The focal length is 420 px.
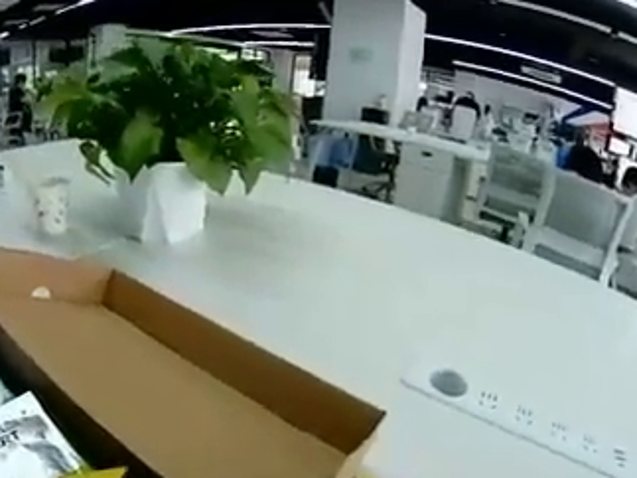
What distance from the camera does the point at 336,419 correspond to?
0.896 ft

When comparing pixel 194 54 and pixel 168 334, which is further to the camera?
pixel 194 54

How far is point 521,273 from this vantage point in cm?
72.2

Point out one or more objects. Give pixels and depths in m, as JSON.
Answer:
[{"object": "socket strip", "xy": [535, 417], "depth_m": 0.349}, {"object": "paper cup", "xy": [52, 206], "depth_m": 0.564}, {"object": "potted green plant", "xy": [170, 131], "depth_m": 0.507}]

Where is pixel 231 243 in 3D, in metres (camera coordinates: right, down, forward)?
(-0.133, 0.007, 0.632)

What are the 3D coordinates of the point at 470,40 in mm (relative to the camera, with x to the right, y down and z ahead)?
(2434, -3037, 5610)

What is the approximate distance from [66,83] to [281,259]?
407 millimetres

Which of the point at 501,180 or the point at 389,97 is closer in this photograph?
the point at 501,180

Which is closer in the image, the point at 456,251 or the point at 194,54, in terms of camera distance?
the point at 194,54

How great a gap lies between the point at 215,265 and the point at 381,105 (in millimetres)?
5071

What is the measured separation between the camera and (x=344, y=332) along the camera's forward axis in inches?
17.54

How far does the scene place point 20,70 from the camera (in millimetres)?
4957

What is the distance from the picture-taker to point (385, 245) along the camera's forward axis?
73.1cm

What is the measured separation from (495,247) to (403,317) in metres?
0.448

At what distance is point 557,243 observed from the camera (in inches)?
70.15

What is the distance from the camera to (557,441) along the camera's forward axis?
31.9 cm

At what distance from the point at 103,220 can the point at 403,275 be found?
0.509 metres

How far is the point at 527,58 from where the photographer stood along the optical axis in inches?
216.34
